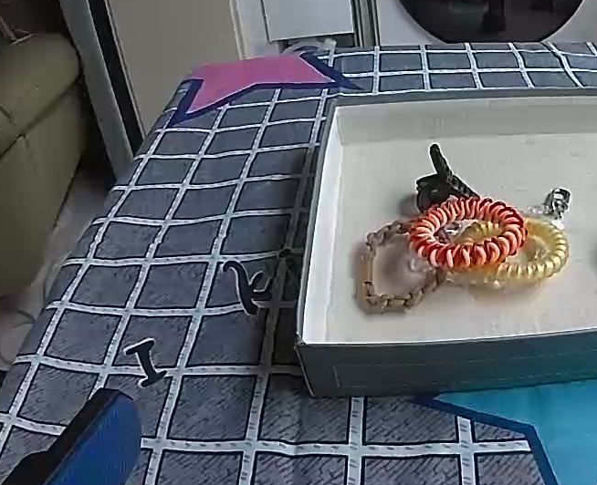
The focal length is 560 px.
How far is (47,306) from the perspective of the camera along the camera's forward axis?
0.307m

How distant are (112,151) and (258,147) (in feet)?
3.099

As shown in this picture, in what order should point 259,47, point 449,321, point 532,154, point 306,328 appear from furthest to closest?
point 259,47 > point 532,154 > point 449,321 > point 306,328

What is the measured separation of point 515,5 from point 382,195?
3.625 feet

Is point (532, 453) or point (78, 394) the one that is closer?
point (532, 453)

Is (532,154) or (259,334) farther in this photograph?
(532,154)

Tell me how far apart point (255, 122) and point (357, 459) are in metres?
0.300

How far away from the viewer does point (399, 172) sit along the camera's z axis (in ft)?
1.137

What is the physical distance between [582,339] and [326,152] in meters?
0.188

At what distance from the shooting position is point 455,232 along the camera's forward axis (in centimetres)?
27.1

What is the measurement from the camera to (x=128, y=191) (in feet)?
1.279

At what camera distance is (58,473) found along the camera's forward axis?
0.272 ft

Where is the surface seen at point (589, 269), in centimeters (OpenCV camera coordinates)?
(14.3, 1.4, 25.3)

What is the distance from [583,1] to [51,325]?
4.426 feet

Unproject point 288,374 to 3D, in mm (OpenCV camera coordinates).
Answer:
(-5, 58, 243)

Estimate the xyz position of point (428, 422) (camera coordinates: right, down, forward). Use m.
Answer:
(0.050, 0.072, 0.213)

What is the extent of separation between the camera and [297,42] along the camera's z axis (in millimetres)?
1361

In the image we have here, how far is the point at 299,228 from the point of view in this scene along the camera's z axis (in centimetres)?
32.1

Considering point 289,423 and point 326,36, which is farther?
point 326,36

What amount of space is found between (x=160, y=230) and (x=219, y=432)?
0.529ft

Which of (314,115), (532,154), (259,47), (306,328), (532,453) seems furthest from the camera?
(259,47)

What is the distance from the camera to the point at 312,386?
226 mm

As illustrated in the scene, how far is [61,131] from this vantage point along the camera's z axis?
3.484 ft
